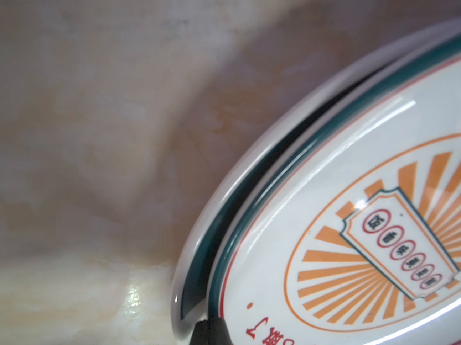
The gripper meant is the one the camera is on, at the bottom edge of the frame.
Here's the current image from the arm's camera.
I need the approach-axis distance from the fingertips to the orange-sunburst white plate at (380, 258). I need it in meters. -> ~0.028 m
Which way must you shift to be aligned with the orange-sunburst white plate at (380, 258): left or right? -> right
